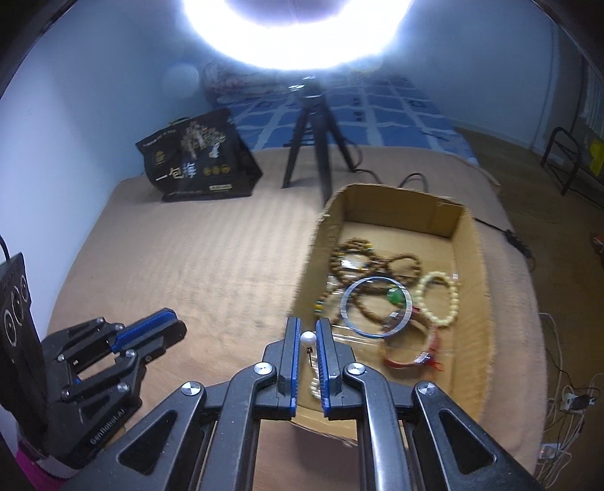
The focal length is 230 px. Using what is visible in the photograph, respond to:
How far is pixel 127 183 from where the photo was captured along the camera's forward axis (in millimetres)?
530

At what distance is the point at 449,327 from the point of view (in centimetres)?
21.2

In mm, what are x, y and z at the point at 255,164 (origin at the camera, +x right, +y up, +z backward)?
(-88, 176, -387)

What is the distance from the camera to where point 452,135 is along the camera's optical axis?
1.552ft

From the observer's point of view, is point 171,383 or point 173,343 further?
point 171,383

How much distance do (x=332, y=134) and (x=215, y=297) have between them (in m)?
0.29

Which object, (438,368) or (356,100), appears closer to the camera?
(438,368)

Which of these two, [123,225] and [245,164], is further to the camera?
[123,225]

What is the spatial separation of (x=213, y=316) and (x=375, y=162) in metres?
0.38

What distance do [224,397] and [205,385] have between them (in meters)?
0.19

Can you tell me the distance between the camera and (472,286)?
0.20 metres

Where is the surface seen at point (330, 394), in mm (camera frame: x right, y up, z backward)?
(9, -45, -69)

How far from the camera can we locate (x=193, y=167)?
36.9cm

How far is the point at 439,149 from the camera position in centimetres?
42.8

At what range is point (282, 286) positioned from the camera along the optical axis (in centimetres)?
27.8

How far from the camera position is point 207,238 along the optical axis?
34.8 cm

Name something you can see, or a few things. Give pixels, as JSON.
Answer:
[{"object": "red cord bracelet", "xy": [408, 354]}, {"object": "blue bangle", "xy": [374, 306]}, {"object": "cream bead bracelet", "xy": [439, 298]}]

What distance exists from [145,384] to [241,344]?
0.511ft
